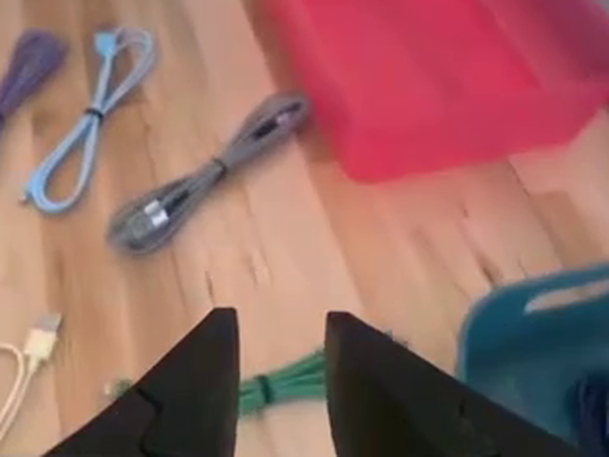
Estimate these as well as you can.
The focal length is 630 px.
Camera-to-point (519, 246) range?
40.2 cm
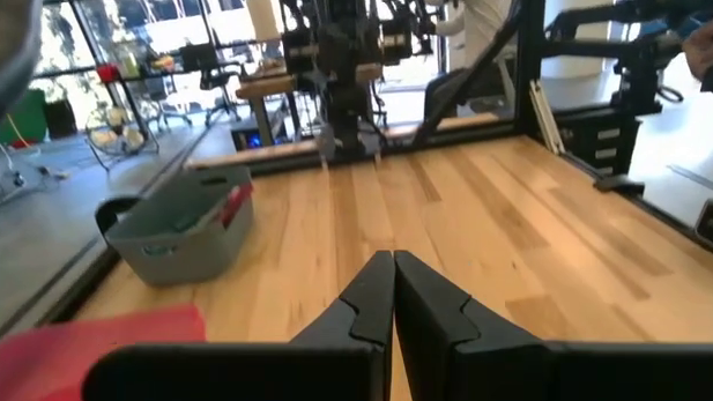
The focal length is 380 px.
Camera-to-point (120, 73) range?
396.3 cm
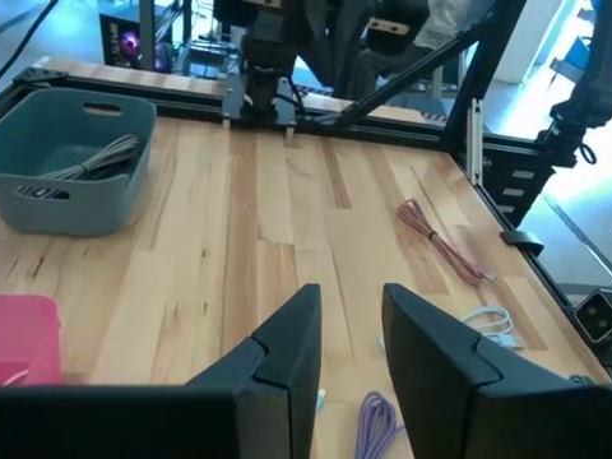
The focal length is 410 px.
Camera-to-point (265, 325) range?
8.0 cm
